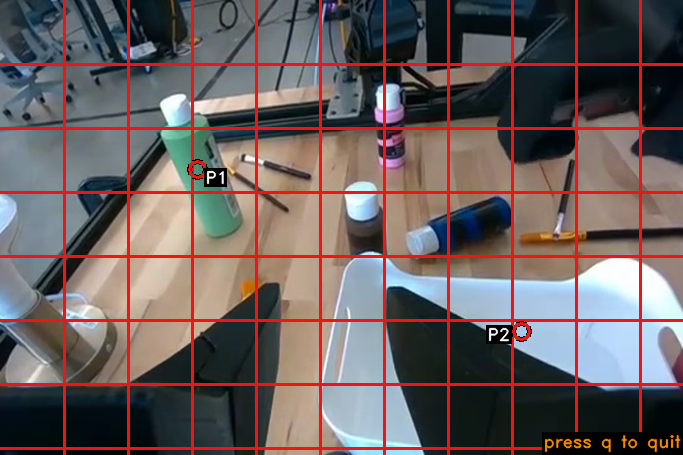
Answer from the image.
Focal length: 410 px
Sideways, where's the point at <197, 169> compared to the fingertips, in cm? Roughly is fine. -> 11cm left
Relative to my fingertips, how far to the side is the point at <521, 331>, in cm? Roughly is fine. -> 16cm right
